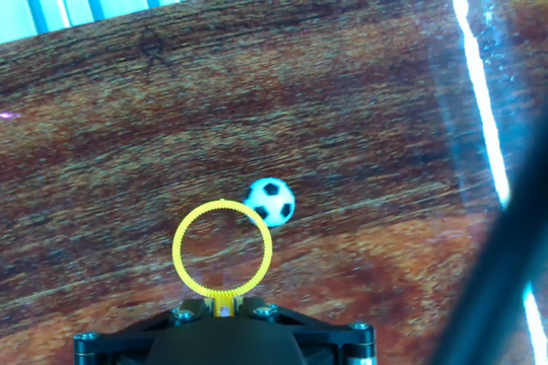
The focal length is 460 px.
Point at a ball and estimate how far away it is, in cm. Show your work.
Pixel: (271, 201)
Endpoints: (253, 182), (290, 217)
Span in the image = sqrt((290 - 253)^2 + (217 - 182)^2) = 51 px
True span: about 3.6 cm
Distance from the camera = focal length * true span / span in the image = 460 * 3.6 / 51 = 32.5 cm
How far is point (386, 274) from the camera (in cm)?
33.1
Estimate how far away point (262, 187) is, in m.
0.32
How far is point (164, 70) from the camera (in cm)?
31.0
